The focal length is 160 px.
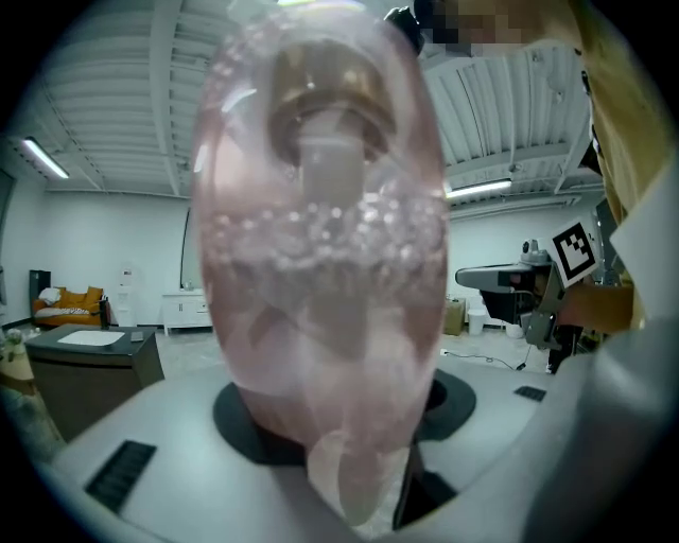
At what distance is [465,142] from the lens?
4.781 ft

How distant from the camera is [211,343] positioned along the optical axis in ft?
6.77

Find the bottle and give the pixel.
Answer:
(317, 264)

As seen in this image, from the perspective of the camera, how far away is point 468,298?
3.07 meters

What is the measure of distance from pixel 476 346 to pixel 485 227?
256.8 centimetres

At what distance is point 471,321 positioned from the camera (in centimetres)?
253.5

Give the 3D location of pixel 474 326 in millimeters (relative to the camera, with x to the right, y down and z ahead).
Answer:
(2562, 1082, 2480)

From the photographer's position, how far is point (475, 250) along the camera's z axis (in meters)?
2.99

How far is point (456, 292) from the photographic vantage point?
3.28 m

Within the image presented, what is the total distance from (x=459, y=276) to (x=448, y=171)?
2.84 meters

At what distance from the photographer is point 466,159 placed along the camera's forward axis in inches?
69.80

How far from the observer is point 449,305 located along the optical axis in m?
2.70

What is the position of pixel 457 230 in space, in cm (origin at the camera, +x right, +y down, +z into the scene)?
(276.2, -94.9, 328.3)
